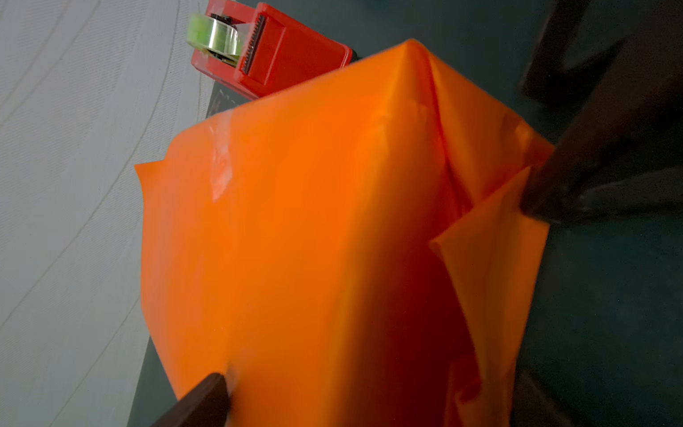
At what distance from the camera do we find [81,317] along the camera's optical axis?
17.21 inches

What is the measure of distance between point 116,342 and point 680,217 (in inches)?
23.47

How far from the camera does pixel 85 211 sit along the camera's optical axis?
431 mm

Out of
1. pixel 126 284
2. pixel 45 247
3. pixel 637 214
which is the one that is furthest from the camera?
pixel 126 284

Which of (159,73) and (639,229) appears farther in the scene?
(159,73)

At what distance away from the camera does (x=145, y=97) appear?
0.463 meters

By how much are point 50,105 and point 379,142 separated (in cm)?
50.1

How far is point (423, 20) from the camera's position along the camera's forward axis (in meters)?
0.163

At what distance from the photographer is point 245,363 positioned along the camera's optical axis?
0.092 metres

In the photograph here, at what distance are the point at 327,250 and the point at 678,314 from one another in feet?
0.323

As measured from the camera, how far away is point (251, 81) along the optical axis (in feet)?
0.612

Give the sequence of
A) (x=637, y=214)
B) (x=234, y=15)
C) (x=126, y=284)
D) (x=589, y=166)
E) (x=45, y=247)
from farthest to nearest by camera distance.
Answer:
(x=126, y=284) > (x=45, y=247) > (x=234, y=15) > (x=637, y=214) > (x=589, y=166)

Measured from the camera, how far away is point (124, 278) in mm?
462

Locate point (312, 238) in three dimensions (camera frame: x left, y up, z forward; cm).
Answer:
(0.7, -0.7, 8.3)

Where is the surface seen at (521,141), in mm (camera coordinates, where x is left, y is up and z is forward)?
(-59, 22, 92)

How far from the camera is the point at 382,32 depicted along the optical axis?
188 millimetres

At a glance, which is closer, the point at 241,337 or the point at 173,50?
the point at 241,337

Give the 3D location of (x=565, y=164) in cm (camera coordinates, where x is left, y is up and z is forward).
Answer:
(-5.4, 1.1, 6.7)

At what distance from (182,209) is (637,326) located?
0.194 meters

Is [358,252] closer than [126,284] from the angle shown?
Yes

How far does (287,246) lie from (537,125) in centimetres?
10.2

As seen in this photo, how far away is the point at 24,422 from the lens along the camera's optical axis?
0.416m

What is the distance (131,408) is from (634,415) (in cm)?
60.9
